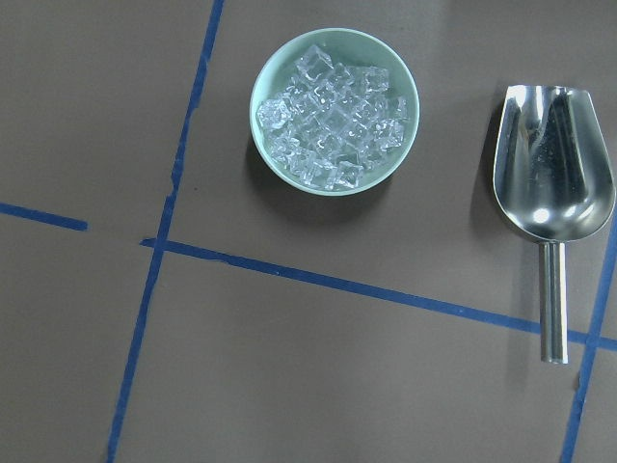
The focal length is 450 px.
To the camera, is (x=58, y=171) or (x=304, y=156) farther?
(x=58, y=171)

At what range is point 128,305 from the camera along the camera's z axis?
0.417 m

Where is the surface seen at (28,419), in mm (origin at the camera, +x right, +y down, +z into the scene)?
(-265, 178, 418)

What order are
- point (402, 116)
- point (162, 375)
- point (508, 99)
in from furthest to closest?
point (162, 375) > point (508, 99) > point (402, 116)

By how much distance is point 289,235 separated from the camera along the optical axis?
16.20 inches

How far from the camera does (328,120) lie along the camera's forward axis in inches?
14.85

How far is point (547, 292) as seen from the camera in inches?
13.88

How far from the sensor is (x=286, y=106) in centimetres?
37.8

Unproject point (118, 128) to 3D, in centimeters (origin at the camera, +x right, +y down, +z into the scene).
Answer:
(-18.1, -9.6, 42.1)

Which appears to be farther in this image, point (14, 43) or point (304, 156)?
point (14, 43)

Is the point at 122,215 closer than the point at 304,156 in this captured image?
No

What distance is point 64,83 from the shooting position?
42.5cm

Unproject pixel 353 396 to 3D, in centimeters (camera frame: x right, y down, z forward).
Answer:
(4.0, 15.2, 40.5)

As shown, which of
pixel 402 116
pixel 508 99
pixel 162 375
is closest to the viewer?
pixel 402 116

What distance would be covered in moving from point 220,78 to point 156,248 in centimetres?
17.0

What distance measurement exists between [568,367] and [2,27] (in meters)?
0.619

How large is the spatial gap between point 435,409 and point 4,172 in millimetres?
461

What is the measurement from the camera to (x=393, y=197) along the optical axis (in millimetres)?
408

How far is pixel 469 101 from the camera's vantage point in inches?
16.05

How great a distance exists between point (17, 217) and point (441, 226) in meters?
0.398

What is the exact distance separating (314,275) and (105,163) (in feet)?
0.734

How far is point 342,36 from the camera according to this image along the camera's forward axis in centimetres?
36.3

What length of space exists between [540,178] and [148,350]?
1.249 feet
